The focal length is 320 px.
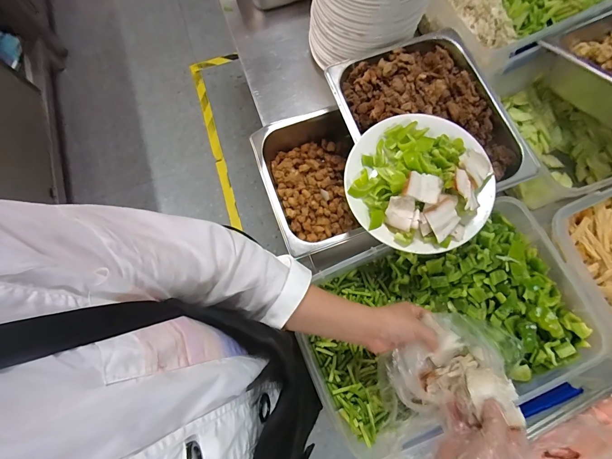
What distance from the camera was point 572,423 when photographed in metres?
0.437

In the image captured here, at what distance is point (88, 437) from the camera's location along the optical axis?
0.491 ft

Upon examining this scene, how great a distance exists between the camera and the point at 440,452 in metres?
0.390

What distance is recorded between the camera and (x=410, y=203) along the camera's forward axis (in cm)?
44.4

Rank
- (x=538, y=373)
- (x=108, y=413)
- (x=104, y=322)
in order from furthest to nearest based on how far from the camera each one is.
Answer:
(x=538, y=373)
(x=104, y=322)
(x=108, y=413)

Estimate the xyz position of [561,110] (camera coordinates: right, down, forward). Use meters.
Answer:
(0.526, -0.244, 0.666)

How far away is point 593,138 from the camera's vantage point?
2.141ft

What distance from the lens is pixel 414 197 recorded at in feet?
1.435

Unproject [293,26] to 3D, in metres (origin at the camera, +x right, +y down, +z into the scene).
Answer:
(-0.033, -0.519, 0.829)

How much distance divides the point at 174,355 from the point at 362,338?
26.0cm

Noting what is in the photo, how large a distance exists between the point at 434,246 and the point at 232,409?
0.343 metres

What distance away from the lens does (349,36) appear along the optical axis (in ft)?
2.153

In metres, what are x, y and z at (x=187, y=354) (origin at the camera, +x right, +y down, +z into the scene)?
(-0.085, 0.089, 0.232)

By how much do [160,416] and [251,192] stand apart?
1402 mm

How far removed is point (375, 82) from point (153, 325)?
0.511 meters

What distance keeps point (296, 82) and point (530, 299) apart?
652 millimetres

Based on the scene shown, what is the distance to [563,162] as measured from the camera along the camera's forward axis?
2.180 ft

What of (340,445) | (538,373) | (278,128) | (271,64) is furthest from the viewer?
(340,445)

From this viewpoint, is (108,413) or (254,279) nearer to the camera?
(108,413)

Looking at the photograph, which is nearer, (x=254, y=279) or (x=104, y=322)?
(x=104, y=322)

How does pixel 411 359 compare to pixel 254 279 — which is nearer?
pixel 254 279

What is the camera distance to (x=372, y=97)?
0.556 meters

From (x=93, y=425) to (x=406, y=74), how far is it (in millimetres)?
588
